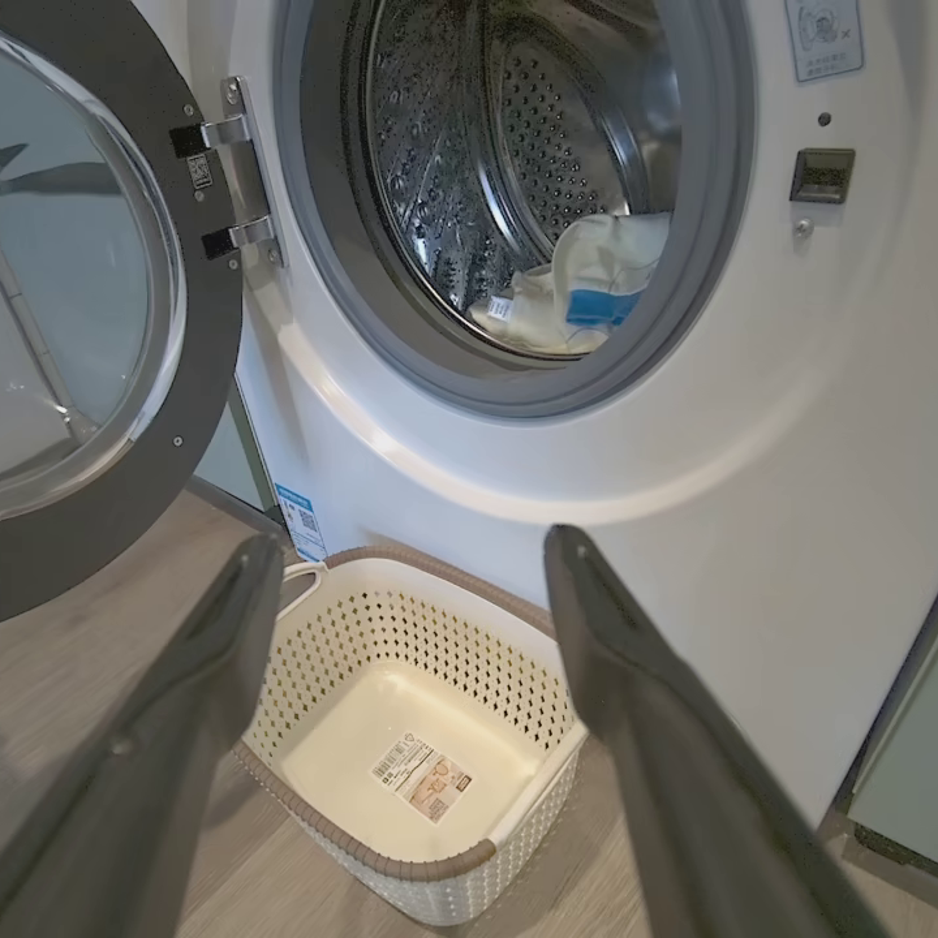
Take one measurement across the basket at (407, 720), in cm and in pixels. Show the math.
Actual size ≈ 23.9 cm
Opposite edges: (338, 860), (478, 580)
Size in pixels = √((478 − 338)² + (860 − 580)²) = 313 px
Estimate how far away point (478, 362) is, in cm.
47.8
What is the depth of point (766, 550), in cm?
34.7
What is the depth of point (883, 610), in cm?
32.0
